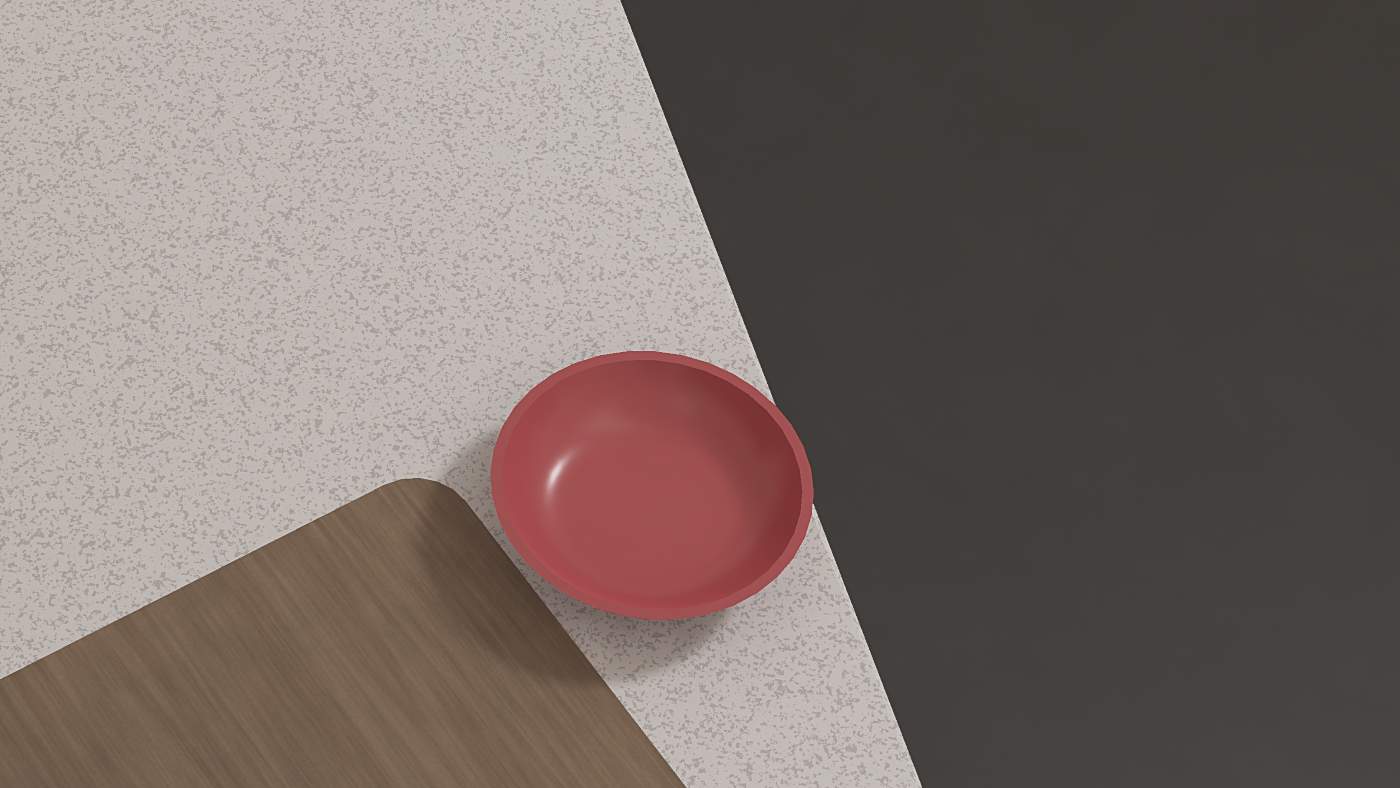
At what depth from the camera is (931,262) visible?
1858mm

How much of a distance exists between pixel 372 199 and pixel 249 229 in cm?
3.6

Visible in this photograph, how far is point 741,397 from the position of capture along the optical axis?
3.150ft

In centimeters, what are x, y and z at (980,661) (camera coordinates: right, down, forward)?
(13.4, 12.7, 172.0)

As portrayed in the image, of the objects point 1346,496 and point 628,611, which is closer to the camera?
point 628,611

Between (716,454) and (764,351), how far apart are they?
0.85m

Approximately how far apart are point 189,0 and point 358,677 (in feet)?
0.76

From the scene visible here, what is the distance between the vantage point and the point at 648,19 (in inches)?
76.14

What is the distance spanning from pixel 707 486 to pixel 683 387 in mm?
28

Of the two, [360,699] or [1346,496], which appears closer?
[360,699]

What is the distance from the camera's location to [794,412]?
179.3 cm

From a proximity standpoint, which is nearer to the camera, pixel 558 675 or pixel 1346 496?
pixel 558 675

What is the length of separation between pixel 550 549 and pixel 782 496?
0.06m

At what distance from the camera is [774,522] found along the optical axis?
3.102 ft

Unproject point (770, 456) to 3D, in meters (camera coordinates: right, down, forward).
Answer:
(0.019, 0.017, 0.955)

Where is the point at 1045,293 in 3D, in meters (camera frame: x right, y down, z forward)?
(0.177, -0.052, 1.855)

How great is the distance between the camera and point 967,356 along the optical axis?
1825 millimetres

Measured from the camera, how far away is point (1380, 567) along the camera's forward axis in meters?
1.78

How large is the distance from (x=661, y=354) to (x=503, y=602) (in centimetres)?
8.2

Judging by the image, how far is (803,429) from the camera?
5.865 ft

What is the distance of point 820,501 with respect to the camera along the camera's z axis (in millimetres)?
1764
